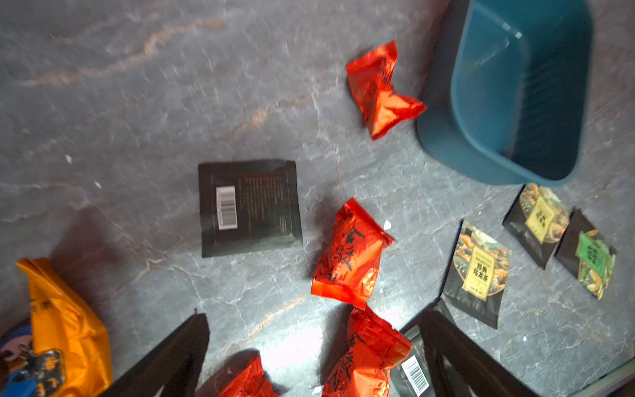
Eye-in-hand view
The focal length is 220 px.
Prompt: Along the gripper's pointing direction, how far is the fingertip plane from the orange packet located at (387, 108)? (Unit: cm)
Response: 16.1

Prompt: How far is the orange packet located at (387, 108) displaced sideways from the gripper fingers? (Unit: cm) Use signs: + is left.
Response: -6.8

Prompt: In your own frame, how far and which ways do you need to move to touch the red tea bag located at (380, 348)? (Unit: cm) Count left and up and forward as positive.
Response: -5.4, -9.8, +4.8

